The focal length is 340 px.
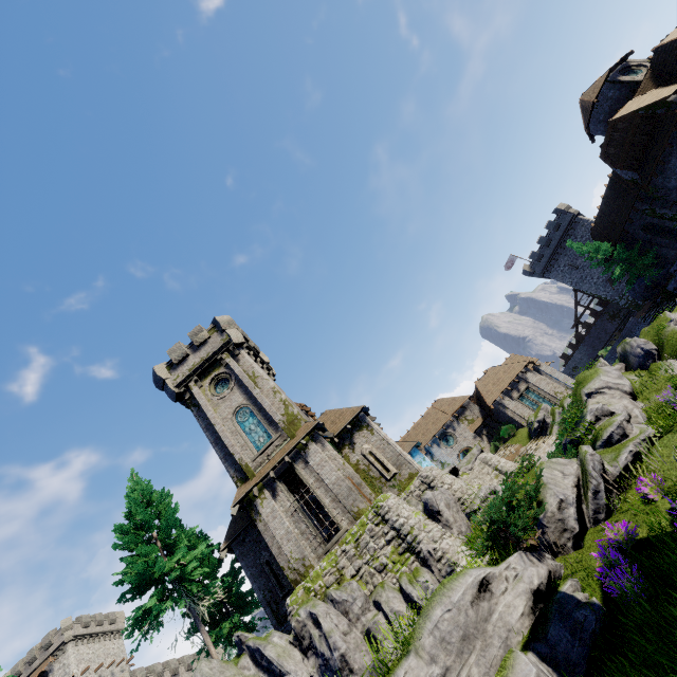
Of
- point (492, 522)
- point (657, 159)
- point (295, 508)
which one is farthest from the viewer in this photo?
point (657, 159)

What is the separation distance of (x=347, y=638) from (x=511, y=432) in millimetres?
27620

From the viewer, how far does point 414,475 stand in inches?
827

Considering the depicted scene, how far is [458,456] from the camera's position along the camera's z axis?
37.3 m

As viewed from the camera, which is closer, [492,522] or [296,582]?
[492,522]

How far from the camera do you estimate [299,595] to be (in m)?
16.1

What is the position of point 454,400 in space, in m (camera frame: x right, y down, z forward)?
(14.17, 7.57, 41.41)

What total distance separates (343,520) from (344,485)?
5.78ft

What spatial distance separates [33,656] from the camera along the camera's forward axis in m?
49.6

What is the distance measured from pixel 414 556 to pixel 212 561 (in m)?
14.4

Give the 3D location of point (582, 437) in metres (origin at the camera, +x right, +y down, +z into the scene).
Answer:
(8.80, 3.57, 12.21)

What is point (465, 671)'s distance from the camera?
6117 millimetres

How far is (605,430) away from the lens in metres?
11.2

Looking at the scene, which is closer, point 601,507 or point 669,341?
point 601,507

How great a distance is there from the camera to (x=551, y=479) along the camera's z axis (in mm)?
9891

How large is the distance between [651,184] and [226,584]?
42.9m

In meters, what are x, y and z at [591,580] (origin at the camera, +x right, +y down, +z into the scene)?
(5.49, 5.24, 7.34)

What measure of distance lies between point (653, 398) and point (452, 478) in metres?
10.3

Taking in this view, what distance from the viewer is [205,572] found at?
20.6 m

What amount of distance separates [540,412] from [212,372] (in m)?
28.3

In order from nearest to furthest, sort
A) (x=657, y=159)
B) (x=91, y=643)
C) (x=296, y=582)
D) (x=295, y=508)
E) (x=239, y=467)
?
(x=296, y=582)
(x=295, y=508)
(x=239, y=467)
(x=657, y=159)
(x=91, y=643)

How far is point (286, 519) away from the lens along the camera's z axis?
1877 centimetres

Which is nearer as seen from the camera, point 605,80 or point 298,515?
point 298,515
